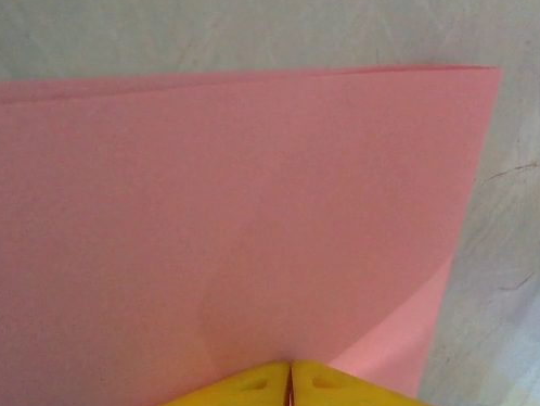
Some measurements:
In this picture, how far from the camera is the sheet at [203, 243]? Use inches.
2.6 in.
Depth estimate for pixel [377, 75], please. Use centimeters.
7.2 cm.
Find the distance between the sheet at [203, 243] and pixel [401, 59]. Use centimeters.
4.8 cm.
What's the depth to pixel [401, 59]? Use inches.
3.0 in.
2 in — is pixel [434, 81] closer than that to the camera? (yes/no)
No.
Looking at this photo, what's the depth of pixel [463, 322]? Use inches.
5.4 in.
